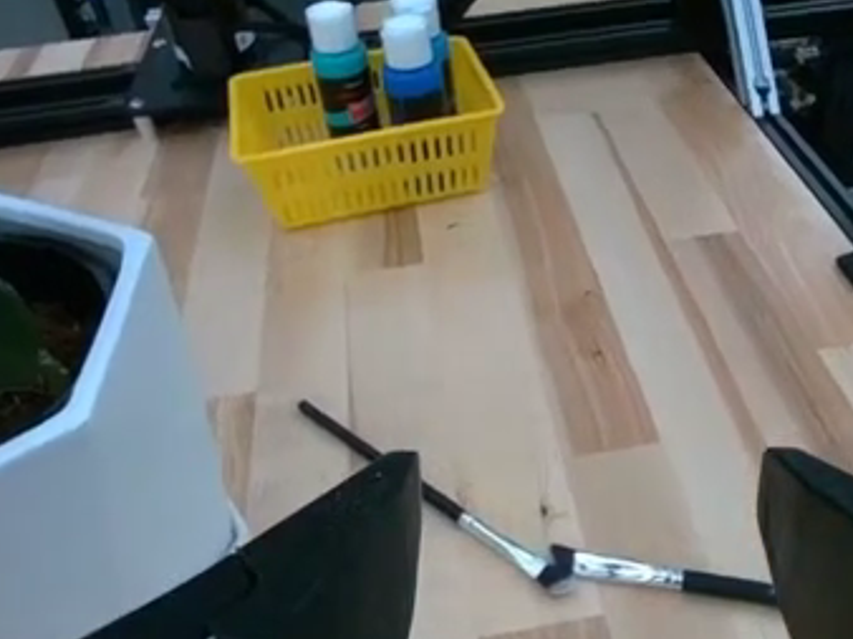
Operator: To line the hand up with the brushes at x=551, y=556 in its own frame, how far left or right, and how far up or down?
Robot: 3 mm to the left and 127 mm down
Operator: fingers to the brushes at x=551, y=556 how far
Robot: approximately 214 mm
